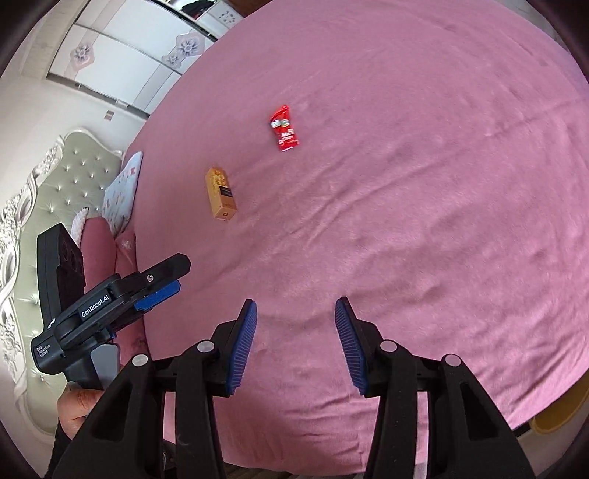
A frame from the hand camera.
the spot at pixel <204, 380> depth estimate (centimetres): 6
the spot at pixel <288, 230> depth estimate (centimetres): 35
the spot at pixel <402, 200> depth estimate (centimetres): 26
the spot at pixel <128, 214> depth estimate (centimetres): 86
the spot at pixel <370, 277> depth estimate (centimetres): 27
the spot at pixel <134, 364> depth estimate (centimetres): 6
